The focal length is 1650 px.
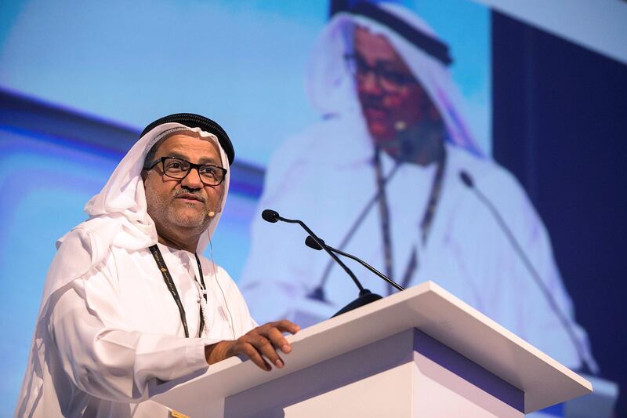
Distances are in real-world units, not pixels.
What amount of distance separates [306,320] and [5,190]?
1.79 meters

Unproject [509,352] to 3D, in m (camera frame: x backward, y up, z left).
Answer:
(-3.72, -0.32, -0.44)

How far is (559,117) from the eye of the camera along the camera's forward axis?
10.8 m

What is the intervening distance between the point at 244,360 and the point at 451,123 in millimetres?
6268

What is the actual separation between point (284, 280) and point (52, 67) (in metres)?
1.54

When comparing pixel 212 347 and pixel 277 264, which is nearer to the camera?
pixel 212 347

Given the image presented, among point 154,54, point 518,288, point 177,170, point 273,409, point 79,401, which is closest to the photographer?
point 273,409

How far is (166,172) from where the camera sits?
6.02m

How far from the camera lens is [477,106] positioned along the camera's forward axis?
33.0 ft

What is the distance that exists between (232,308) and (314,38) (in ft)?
10.8

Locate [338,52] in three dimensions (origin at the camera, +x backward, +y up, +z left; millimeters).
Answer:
(-9164, 865, -141)

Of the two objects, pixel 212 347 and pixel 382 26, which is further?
pixel 382 26

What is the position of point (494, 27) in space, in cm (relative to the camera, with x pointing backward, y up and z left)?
(-1046, 115, -114)

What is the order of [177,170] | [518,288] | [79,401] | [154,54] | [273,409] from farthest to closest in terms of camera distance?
[518,288] → [154,54] → [177,170] → [79,401] → [273,409]

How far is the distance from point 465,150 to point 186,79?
90.0 inches

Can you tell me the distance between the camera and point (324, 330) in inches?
135

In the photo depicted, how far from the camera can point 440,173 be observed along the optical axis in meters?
9.49

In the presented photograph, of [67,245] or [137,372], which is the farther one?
[67,245]

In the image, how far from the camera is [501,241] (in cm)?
962

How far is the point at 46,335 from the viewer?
15.9 ft

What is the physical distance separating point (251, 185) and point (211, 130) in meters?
1.86

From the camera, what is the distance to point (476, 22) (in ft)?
33.8

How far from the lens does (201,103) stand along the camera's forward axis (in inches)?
320
